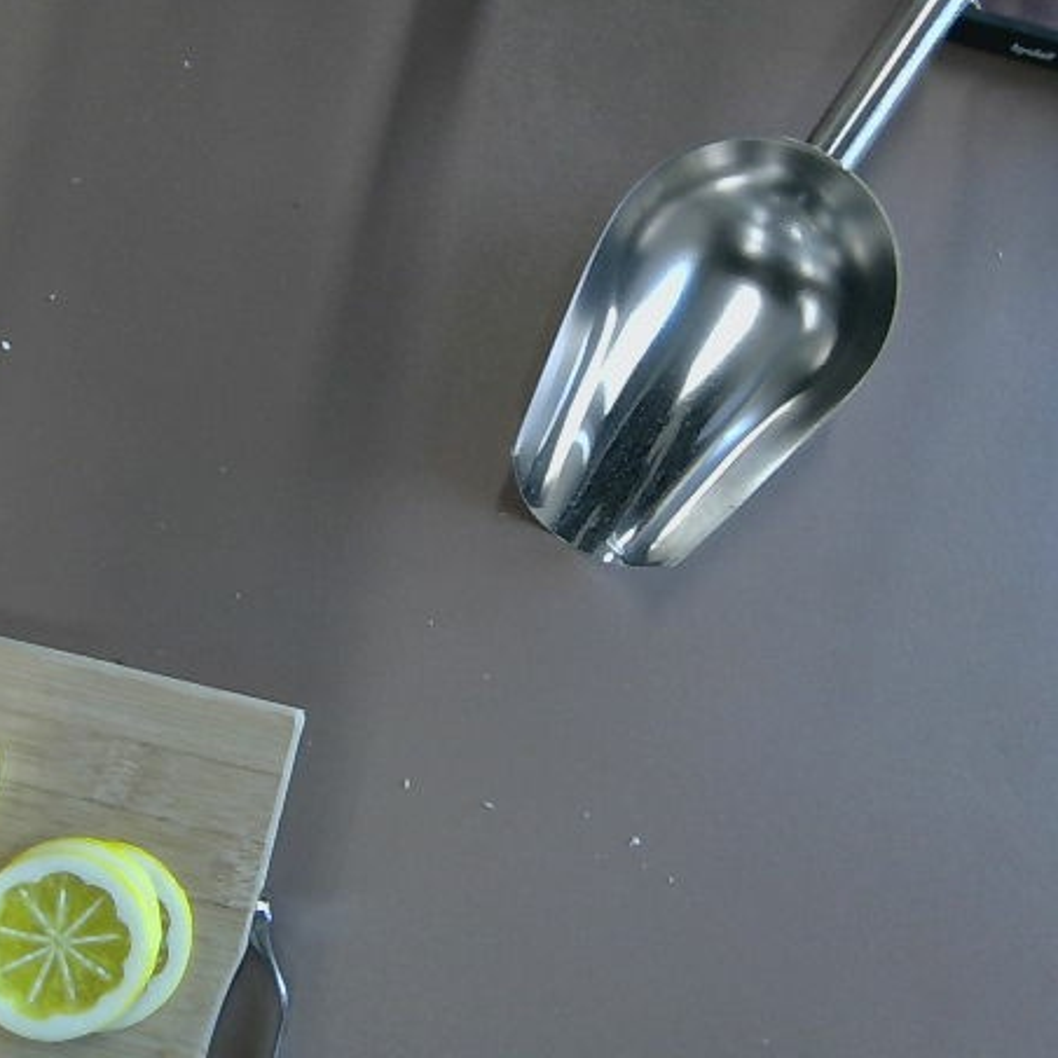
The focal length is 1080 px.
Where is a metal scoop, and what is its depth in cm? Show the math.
Location: (708, 356)
Endpoints: (647, 175), (898, 291)
Apparent size = sqrt((898 - 647)^2 + (291 - 175)^2) = 277 px
Physical size ≈ 8.8 cm
Distance = focal length * physical size / apparent size = 1080 * 8.8 / 277 = 34.3 cm
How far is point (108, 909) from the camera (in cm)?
33.7
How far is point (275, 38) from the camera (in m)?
0.389
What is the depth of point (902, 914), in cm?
37.2
